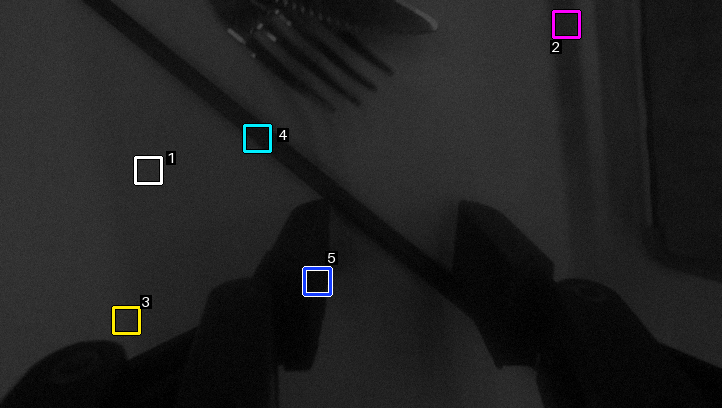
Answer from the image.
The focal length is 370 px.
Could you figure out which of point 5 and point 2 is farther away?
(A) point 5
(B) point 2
(B) point 2
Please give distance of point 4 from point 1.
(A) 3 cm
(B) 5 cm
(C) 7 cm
(A) 3 cm
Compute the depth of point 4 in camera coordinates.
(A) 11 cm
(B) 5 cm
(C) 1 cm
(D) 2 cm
(A) 11 cm
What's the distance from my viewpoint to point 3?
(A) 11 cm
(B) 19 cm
(A) 11 cm
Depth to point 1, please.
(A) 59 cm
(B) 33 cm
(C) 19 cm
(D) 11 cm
(D) 11 cm
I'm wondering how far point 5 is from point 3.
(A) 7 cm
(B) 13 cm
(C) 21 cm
(A) 7 cm
